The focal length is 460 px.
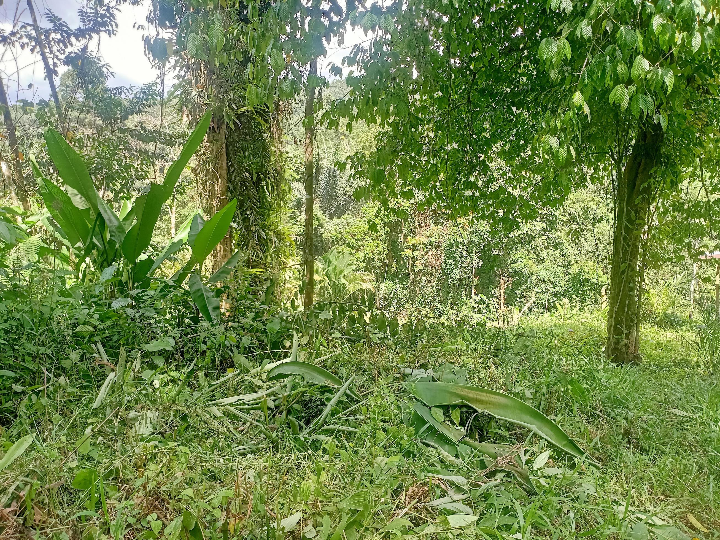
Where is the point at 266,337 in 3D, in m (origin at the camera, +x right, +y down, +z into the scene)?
(-0.43, 0.31, 2.09)

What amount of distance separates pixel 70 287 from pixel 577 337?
405cm

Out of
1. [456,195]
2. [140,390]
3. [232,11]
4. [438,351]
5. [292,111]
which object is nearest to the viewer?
[140,390]

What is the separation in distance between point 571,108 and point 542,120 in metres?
0.44

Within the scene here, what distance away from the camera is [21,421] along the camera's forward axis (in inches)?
54.4

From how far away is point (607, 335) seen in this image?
136 inches

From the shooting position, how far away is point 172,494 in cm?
106

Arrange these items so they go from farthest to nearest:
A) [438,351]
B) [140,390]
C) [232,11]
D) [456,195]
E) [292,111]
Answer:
[292,111] → [456,195] → [232,11] → [438,351] → [140,390]

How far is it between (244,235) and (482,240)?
8.45 metres

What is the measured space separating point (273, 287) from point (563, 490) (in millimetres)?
1904

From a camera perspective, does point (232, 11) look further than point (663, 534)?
Yes

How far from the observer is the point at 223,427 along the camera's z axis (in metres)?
1.41

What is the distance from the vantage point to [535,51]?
3.05 metres

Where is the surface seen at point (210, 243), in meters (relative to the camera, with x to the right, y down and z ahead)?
(-0.77, -0.14, 2.37)

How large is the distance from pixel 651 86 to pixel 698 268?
284cm

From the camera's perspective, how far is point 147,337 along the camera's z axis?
1919mm

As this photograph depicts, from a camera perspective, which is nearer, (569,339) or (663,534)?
(663,534)

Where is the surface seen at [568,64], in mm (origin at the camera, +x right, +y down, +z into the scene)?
(1147, -1131, 2512)

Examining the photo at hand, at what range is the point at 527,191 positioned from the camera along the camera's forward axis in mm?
4379

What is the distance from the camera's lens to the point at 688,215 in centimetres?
343

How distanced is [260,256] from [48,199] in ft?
6.20

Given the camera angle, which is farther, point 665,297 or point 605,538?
point 665,297

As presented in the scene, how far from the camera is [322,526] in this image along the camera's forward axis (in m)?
0.98
